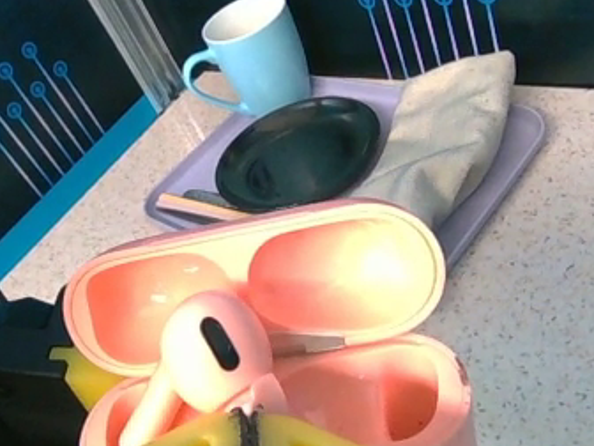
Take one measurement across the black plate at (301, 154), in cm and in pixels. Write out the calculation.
Physical size ≈ 14.5 cm
Opposite edges: (217, 169), (378, 137)
Size in the image = √((378 - 217)² + (169 - 137)²) = 164 px
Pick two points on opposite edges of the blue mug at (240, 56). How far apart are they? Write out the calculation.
Physical size ≈ 10.7 cm
Opposite edges: (223, 8), (261, 113)
Size in the image = √((261 - 223)² + (113 - 8)²) = 112 px
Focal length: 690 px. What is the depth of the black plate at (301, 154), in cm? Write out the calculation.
Distance from the camera = focal length · physical size / size in the image = 690 · 14.5 / 164 = 61.0 cm
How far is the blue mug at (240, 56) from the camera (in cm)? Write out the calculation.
Distance from the camera = focal length · physical size / size in the image = 690 · 10.7 / 112 = 65.9 cm
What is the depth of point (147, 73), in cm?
85.7
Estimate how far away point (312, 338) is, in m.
0.109
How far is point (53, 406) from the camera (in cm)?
12.7
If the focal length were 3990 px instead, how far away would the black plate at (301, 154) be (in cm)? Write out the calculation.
Distance from the camera = focal length · physical size / size in the image = 3990 · 14.5 / 164 = 352.8 cm
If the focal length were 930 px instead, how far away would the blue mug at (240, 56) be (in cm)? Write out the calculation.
Distance from the camera = focal length · physical size / size in the image = 930 · 10.7 / 112 = 88.8 cm
